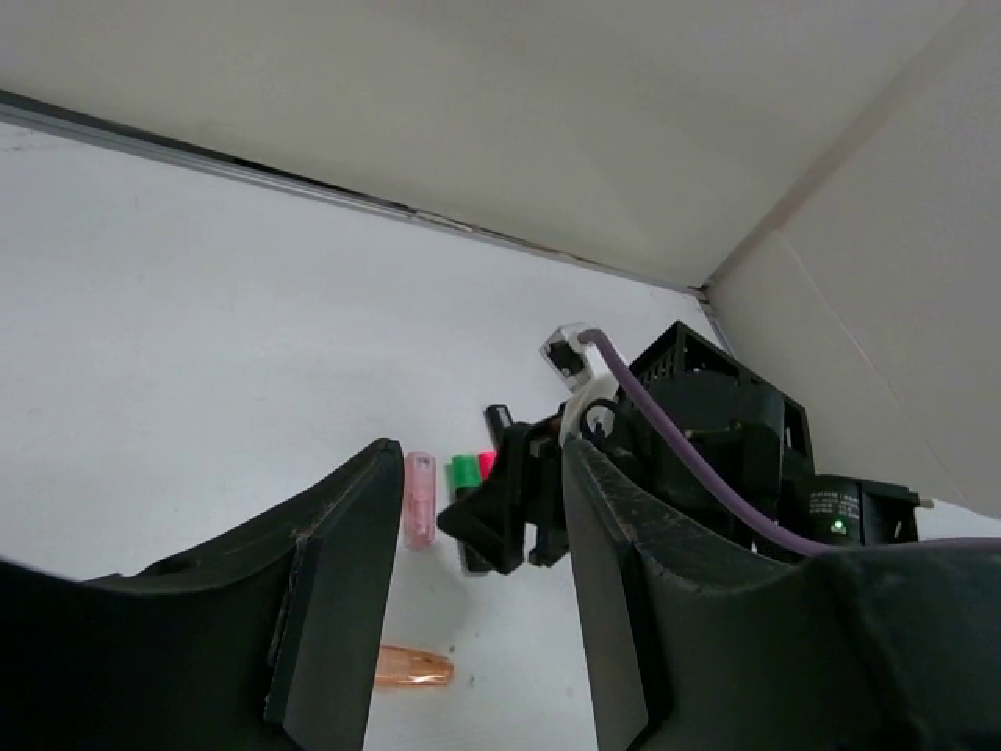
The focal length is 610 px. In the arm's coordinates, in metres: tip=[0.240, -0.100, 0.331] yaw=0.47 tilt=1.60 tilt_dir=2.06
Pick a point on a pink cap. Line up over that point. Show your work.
Pink cap: at (419, 498)
Spot straight below the gripper: (237, 725)
Gap right in the image: about 0.098 m
Gap up in the image: about 0.181 m
Image right, in the arm's axes = (cos(yaw), sin(yaw)) = (cos(0.47), sin(0.47)) = (0.892, 0.453)
Image up, in the arm's axes = (-sin(yaw), cos(yaw)) = (-0.453, 0.892)
Move = gap right * image right + gap up * image up = 0.098 * (0.892, 0.453) + 0.181 * (-0.453, 0.892) = (0.005, 0.206) m
Target = tip + move = (0.240, -0.100) + (0.005, 0.206) = (0.245, 0.106) m
Distance to move = sqrt(0.005^2 + 0.206^2) = 0.206 m
Already lined up (within 0.02 m)? 0.206 >= 0.02, so no
